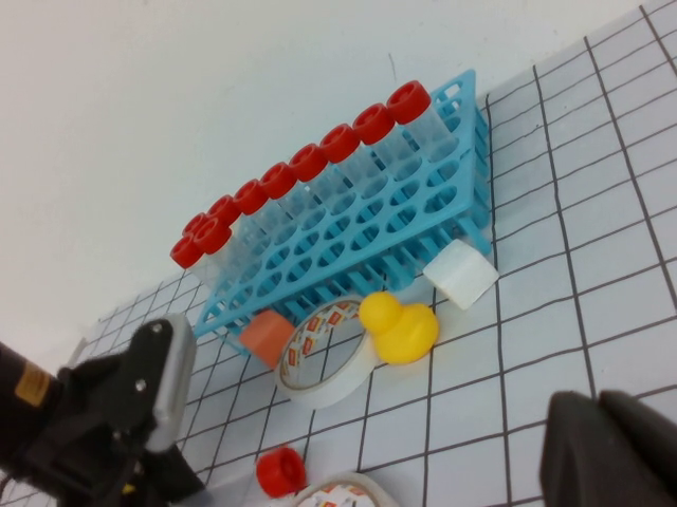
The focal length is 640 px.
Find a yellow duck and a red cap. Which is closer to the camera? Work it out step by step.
Yellow duck: at (405, 330), depth ≈ 38.8 cm
Red cap: at (409, 100), depth ≈ 43.0 cm
Compare the depths: 38.8 < 43.0
Closer: yellow duck
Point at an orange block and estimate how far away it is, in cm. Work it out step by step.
Pixel: (269, 332)
Edges: (255, 354), (284, 318)
Size in the image = √((284 - 255)² + (354 - 318)²) = 46 px
True size ≈ 3.4 cm
Distance from the camera = focal length × true size / size in the image = 640 × 3.4 / 46 = 47.3 cm
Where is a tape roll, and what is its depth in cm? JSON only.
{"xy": [328, 391], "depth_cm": 41.1}
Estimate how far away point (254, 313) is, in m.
0.493
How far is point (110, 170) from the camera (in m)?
0.700
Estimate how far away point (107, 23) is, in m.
0.596
